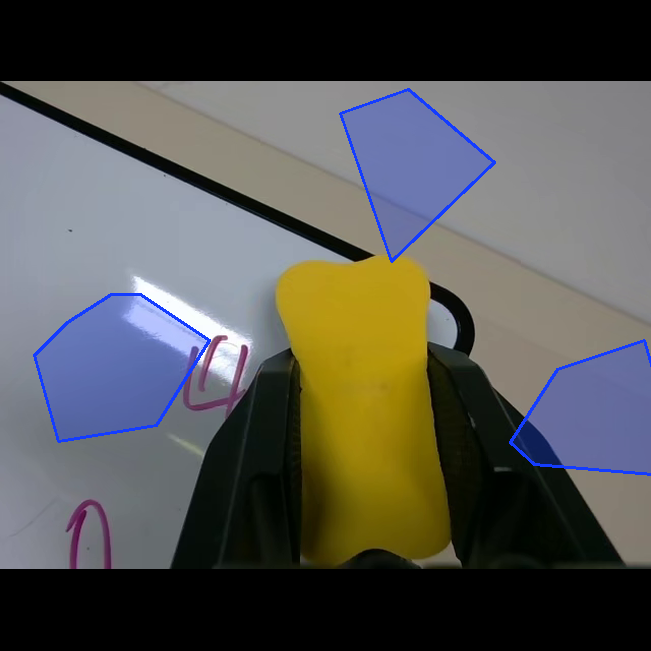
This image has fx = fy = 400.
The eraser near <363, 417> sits 3 inches from the camera.
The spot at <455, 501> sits 3 inches from the camera.
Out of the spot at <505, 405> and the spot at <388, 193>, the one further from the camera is the spot at <388, 193>.
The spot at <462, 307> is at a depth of 5 inches.
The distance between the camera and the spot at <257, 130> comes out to 6 inches.
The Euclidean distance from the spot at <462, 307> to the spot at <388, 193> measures 2 inches.
